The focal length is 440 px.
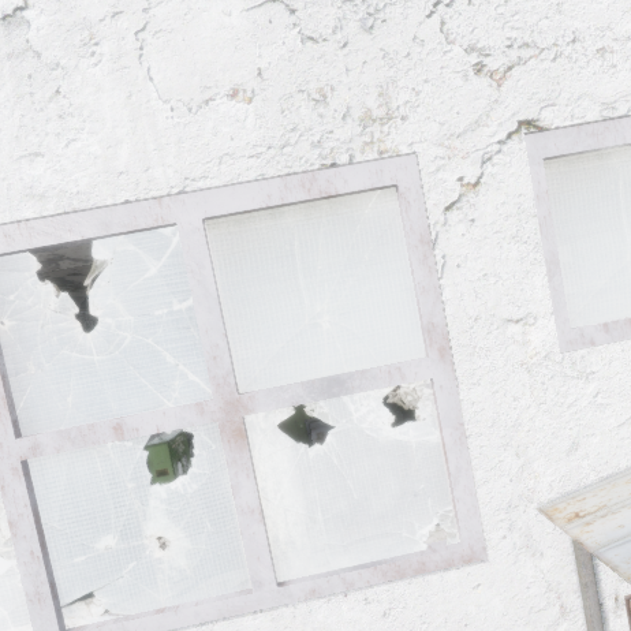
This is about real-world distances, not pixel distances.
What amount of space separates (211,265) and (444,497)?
8.62 meters

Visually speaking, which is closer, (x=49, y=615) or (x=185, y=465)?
(x=49, y=615)

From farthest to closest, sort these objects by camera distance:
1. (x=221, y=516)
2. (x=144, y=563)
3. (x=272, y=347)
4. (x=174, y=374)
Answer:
(x=272, y=347) > (x=174, y=374) > (x=221, y=516) > (x=144, y=563)

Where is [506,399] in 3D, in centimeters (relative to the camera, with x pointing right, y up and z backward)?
(115, -51, -256)

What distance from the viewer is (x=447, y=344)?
260 centimetres

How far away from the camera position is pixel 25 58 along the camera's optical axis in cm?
258

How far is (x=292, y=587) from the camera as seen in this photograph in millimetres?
2537

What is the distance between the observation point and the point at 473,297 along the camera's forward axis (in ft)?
8.46

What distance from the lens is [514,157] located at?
2610 mm

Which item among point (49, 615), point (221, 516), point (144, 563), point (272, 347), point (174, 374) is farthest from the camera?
point (272, 347)

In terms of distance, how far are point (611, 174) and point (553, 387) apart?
709 cm

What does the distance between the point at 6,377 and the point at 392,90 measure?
9.15ft

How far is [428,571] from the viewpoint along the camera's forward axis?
100 inches

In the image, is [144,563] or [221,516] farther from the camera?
[221,516]

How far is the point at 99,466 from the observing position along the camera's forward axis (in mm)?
8908

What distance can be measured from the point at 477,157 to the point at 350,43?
98cm

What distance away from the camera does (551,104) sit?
262 centimetres

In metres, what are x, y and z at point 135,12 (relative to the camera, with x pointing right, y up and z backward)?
(-0.99, 1.66, -2.60)

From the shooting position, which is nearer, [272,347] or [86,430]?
[86,430]

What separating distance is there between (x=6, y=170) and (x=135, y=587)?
831 cm

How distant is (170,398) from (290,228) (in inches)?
234

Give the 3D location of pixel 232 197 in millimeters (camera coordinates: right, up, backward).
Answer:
(-472, 672, -2611)

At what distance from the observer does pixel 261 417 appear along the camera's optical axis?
19057 mm
